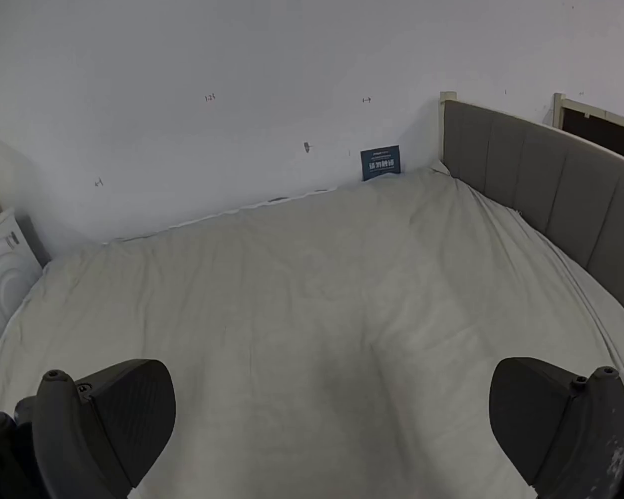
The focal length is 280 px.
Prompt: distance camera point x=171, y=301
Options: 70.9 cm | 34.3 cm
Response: 70.9 cm

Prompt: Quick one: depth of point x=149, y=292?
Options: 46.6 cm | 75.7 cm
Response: 75.7 cm

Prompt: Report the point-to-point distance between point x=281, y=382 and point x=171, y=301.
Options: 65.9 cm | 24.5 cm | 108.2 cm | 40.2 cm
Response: 40.2 cm

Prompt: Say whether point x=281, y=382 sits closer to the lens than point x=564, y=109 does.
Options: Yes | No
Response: Yes

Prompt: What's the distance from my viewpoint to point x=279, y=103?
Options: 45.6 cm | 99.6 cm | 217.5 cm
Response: 99.6 cm

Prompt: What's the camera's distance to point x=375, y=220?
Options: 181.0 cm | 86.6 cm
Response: 86.6 cm

